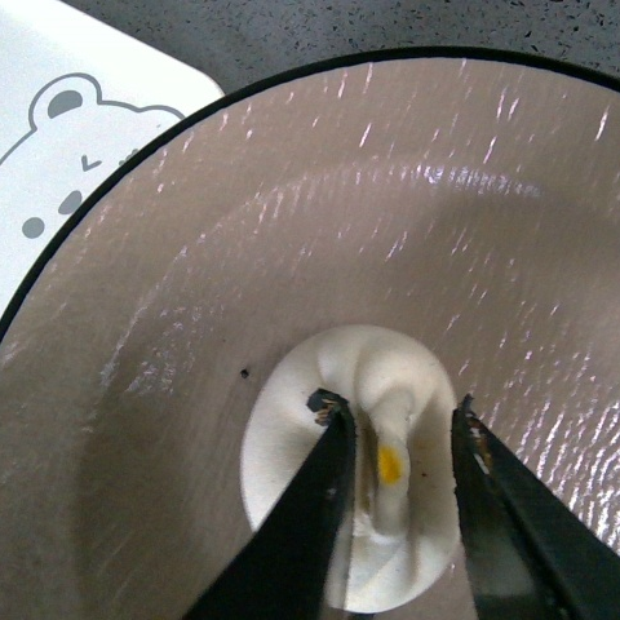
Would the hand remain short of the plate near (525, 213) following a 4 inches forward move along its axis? no
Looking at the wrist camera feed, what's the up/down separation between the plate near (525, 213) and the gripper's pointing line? 1 inch up
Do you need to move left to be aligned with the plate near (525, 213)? no
